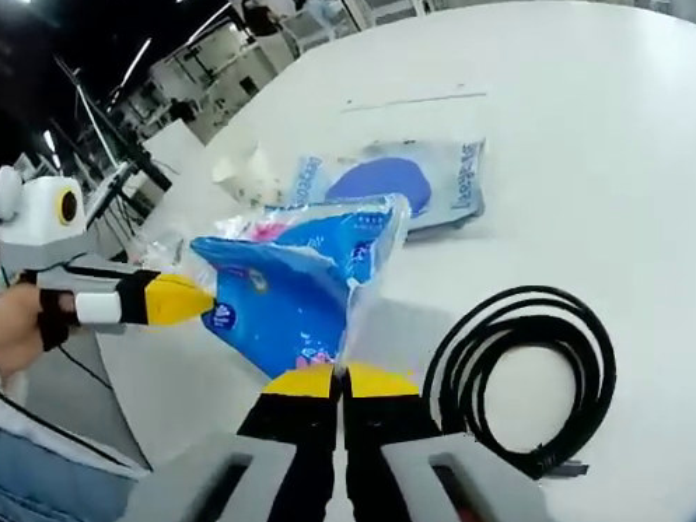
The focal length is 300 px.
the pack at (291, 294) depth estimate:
16 cm
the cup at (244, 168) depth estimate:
29 cm
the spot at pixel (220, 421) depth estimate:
22 cm
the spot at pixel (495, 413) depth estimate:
14 cm
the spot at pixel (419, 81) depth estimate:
40 cm
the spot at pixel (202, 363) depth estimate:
27 cm
